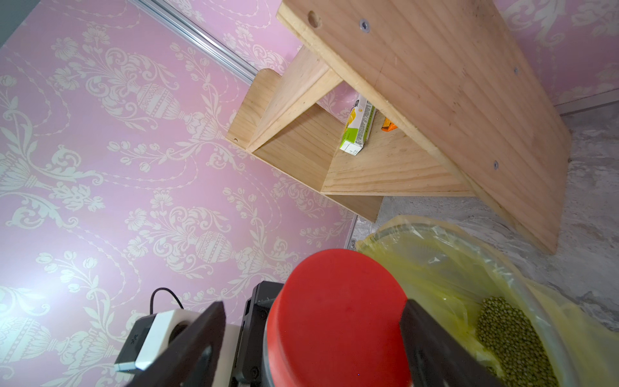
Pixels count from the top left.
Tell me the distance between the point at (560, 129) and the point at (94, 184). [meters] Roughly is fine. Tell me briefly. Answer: Straight-line distance, the point at (560, 129) to the point at (94, 184): 0.92 m.
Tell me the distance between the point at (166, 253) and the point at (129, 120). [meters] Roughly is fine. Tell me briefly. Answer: Straight-line distance, the point at (166, 253) to the point at (129, 120): 0.33 m.
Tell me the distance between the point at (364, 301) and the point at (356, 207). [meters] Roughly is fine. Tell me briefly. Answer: Straight-line distance, the point at (364, 301) to the point at (356, 207): 0.56 m.
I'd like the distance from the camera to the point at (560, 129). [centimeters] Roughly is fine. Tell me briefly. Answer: The camera is separated from the point at (560, 129) by 34 cm.
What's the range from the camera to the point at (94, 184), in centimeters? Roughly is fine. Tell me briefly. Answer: The z-distance from the camera to the point at (94, 184) is 51 cm.
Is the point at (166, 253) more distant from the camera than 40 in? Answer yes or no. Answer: No
